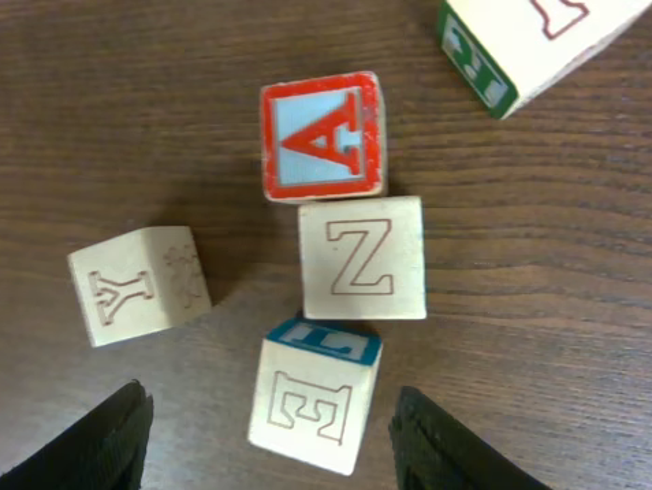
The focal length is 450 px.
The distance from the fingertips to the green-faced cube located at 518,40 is 0.098 m.
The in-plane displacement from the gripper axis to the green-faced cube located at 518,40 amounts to 0.056 m to the right and 0.072 m up.
